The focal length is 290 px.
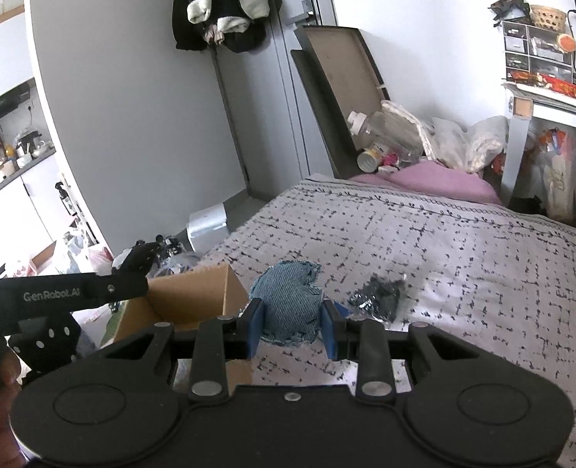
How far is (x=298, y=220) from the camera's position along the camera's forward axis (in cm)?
58.5

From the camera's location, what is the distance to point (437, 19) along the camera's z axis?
26.21 inches

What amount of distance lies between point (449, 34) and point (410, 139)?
0.45 meters

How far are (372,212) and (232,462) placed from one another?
54.6 cm

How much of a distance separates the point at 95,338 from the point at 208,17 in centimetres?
146.7

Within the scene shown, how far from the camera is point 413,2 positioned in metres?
0.67

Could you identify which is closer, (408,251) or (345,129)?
(408,251)

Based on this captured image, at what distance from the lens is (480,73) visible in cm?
68.1

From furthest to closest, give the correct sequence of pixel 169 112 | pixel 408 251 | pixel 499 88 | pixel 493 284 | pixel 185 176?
pixel 185 176 > pixel 169 112 > pixel 499 88 > pixel 408 251 > pixel 493 284

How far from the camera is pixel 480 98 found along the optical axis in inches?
28.78

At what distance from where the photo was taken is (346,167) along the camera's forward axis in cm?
80.1

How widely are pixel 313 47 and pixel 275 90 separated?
2.062 ft

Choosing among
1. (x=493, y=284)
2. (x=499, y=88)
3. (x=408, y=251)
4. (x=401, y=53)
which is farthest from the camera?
(x=401, y=53)

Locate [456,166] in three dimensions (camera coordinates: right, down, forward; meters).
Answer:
(0.433, -0.175, 0.640)

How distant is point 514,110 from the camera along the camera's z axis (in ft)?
1.24

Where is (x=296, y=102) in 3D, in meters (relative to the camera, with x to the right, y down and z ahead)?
(0.040, -0.608, 1.243)

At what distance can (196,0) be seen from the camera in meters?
0.84

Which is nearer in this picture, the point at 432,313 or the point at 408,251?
the point at 432,313

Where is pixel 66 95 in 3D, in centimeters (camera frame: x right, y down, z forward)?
(-94.9, -59.2, 85.6)

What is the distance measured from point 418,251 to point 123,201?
1.28 metres

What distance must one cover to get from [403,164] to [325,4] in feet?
2.40

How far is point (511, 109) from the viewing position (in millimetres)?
396

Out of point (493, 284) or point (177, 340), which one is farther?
point (493, 284)
